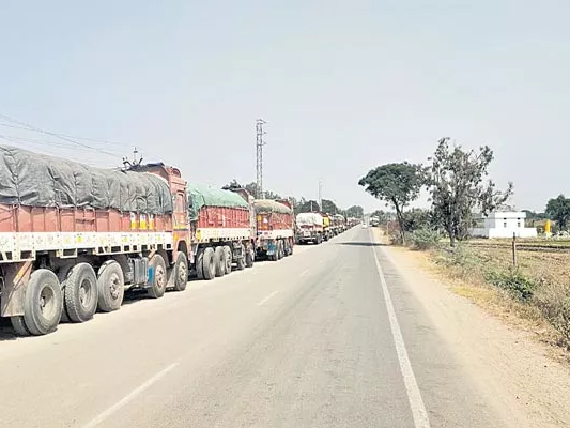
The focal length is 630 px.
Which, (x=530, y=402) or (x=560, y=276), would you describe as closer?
(x=530, y=402)

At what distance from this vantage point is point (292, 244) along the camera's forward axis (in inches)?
1775

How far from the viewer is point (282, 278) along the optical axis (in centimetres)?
2327

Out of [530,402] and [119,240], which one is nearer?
[530,402]

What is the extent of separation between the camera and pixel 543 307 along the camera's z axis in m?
15.1

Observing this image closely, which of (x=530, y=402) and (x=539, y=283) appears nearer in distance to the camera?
(x=530, y=402)

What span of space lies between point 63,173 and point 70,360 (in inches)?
189

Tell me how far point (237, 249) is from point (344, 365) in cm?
2086

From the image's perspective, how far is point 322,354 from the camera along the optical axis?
943cm

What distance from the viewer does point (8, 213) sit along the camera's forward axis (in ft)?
35.5

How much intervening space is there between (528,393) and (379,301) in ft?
29.1

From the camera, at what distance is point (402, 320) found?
43.0ft

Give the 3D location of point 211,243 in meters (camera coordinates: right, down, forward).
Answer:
(-2.98, 1.19, 25.38)

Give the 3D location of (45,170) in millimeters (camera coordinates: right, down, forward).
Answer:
(-4615, -834, 12037)

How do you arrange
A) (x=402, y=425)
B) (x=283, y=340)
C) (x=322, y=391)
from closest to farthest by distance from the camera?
(x=402, y=425) → (x=322, y=391) → (x=283, y=340)

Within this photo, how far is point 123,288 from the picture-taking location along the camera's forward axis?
50.6 ft

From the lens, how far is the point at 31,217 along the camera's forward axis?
11520 millimetres

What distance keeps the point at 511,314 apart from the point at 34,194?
35.3ft

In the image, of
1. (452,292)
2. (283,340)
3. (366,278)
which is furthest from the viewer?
(366,278)

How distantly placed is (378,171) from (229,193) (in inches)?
1520

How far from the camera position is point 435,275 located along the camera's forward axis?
26.4 meters

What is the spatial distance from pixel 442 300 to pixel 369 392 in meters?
10.5

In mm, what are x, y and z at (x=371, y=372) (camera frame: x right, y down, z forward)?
(1137, 2086, 8289)
